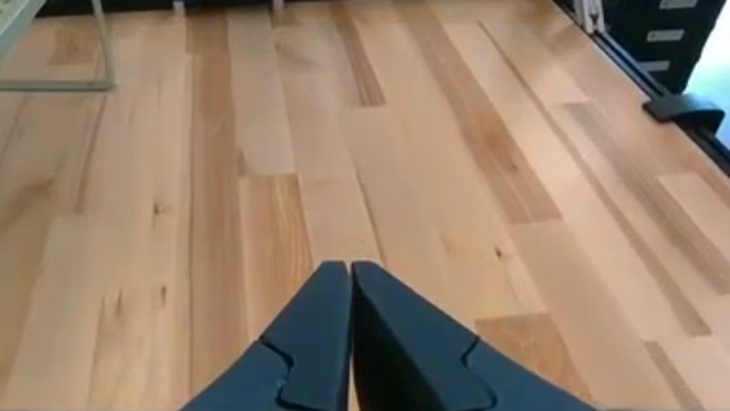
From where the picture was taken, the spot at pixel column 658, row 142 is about 550 millimetres away.
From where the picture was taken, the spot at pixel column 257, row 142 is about 520 millimetres away.
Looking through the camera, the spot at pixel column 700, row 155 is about 538 millimetres away.
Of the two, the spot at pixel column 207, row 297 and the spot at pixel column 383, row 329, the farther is the spot at pixel column 207, row 297.
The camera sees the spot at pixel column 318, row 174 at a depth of 493 millimetres.
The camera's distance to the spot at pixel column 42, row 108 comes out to 544 millimetres.
